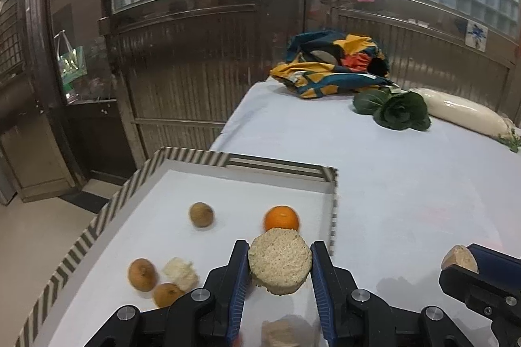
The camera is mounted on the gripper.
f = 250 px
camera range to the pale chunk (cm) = 17.3
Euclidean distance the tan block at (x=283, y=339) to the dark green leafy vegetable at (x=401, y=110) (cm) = 46.9
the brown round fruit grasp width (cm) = 2.6
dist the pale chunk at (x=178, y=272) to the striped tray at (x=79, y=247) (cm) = 11.2
